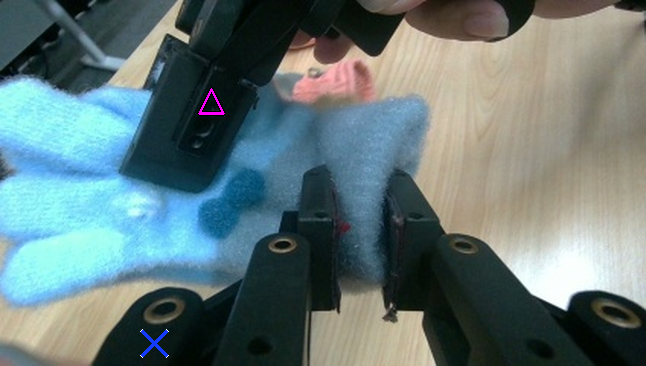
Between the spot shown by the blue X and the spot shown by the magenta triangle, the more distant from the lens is the spot shown by the magenta triangle.
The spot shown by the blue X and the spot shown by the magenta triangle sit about 57 mm from each other.
